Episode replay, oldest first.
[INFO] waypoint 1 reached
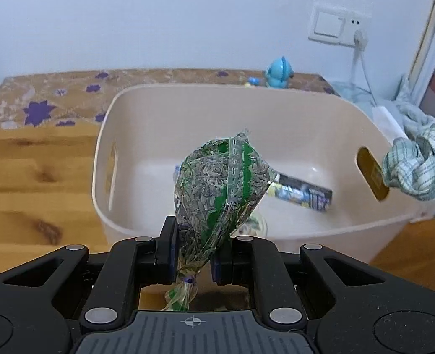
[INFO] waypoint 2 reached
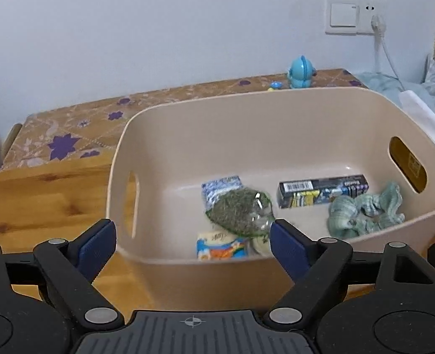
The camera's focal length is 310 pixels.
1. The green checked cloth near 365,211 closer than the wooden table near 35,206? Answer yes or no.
Yes.
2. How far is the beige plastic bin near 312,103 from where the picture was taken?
0.346 meters.
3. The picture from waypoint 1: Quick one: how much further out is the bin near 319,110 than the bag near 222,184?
0.271 meters.
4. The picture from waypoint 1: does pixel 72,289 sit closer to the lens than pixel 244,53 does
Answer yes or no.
Yes.
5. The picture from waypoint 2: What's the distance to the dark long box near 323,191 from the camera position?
0.347 meters.
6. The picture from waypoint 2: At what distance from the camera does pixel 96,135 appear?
0.507 meters.
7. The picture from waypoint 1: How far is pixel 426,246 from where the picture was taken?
0.361 meters.
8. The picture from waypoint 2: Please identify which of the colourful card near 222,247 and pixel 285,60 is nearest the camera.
The colourful card near 222,247.
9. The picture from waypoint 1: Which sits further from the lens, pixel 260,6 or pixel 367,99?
Pixel 367,99.
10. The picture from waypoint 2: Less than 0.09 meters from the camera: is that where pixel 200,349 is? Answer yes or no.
Yes.
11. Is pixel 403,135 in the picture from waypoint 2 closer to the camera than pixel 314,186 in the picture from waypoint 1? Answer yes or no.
Yes.
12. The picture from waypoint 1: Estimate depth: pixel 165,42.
0.582 meters.
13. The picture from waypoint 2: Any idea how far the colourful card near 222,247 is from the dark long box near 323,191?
0.136 meters.
